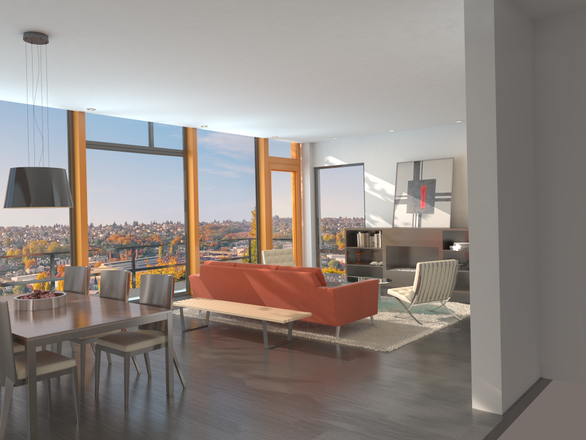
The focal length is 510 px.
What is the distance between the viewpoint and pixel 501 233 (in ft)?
12.3

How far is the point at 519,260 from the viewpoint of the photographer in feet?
13.3

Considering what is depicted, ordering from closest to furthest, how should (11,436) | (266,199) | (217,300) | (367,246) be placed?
(11,436), (217,300), (367,246), (266,199)

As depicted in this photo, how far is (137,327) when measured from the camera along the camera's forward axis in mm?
6889

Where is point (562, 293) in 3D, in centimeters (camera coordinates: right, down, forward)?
(232, 67, 437)

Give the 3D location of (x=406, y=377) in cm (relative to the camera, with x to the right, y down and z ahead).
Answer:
(102, 146, 456)

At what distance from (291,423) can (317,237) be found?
27.7ft

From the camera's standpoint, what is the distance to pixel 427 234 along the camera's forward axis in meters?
9.44

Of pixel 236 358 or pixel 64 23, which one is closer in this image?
pixel 64 23

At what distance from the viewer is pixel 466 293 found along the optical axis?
29.5ft

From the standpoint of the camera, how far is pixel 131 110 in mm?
7889

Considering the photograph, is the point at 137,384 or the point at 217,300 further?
the point at 217,300

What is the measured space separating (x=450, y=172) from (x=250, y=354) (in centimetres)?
593

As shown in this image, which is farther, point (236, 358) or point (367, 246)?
point (367, 246)

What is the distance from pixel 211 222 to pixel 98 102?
3.56 m

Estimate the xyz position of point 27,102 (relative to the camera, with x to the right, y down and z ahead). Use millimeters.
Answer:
(-3745, -1594, 7150)

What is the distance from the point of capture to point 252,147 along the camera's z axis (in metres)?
11.0

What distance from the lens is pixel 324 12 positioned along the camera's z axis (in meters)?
4.19

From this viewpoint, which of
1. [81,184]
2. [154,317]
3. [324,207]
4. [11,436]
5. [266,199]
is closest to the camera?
[11,436]

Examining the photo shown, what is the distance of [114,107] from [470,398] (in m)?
6.28

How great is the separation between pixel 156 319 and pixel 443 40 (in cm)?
371

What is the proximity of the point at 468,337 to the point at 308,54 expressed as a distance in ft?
12.1

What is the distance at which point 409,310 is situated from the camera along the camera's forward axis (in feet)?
24.1
